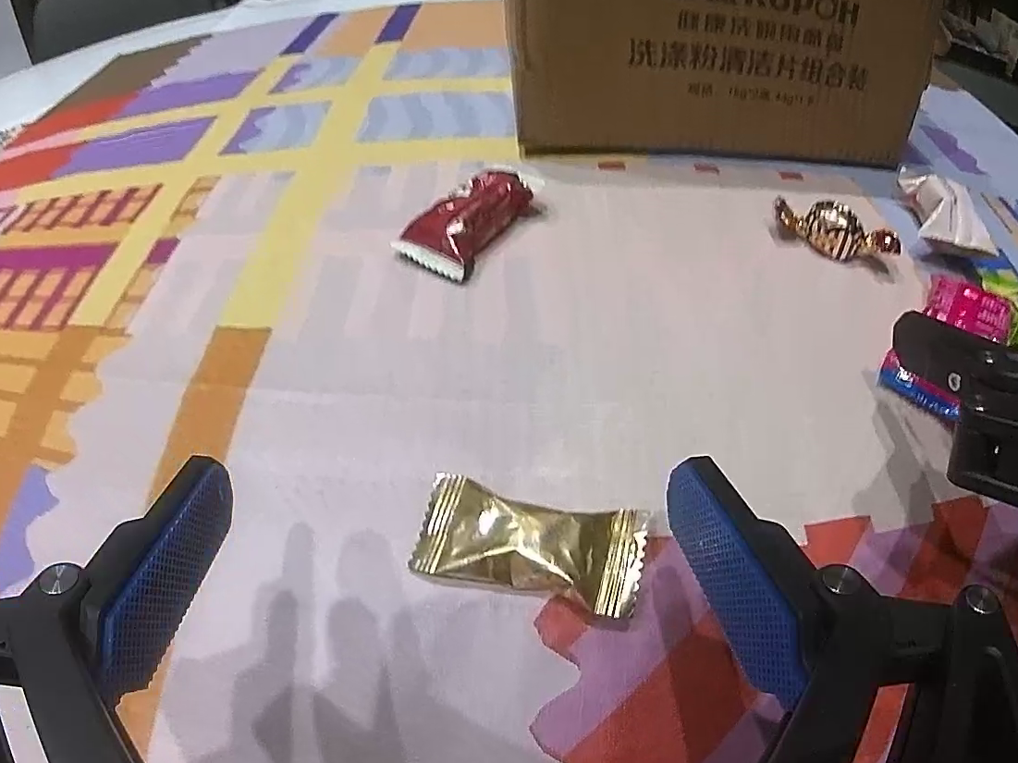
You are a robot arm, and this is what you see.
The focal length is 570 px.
**Question:** Suppose we store range-from-camera for the red candy at pixel (471, 222) and the gold candy at pixel (531, 541). Which gets the minimum of the two ranges, the gold candy at pixel (531, 541) or the red candy at pixel (471, 222)?
**Answer:** the gold candy

**Question:** Which of the red candy at pixel (471, 222) or the gold candy at pixel (531, 541) could the wrist camera touch with a longer straight move?
**Answer:** the red candy

